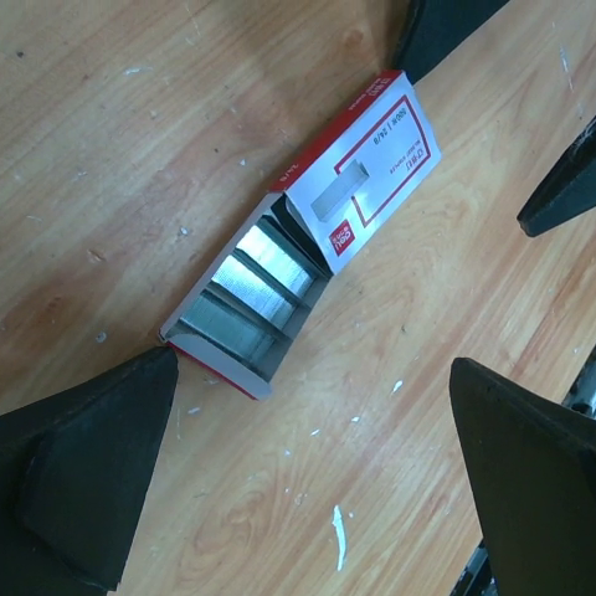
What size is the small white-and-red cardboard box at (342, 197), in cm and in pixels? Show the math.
Real size ≈ 12.1 cm
Endpoints: (209, 368), (418, 102)
Size in the image = √((418 − 209)² + (368 − 102)²) = 338 px
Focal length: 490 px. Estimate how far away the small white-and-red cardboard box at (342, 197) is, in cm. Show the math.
Depth = focal length × real size ÷ size in the image = 490 × 12.1 ÷ 338 = 17.5 cm
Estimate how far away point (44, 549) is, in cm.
8.2
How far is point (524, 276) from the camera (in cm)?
26.4
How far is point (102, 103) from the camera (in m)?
0.129
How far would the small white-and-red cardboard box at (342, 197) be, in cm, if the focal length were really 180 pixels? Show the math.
Depth = focal length × real size ÷ size in the image = 180 × 12.1 ÷ 338 = 6.4 cm
